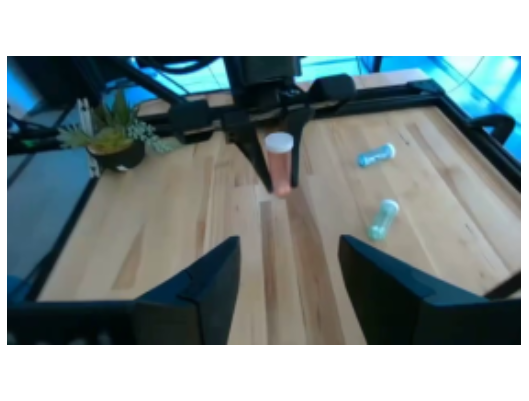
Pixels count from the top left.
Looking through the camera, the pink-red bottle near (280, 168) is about 26cm away.
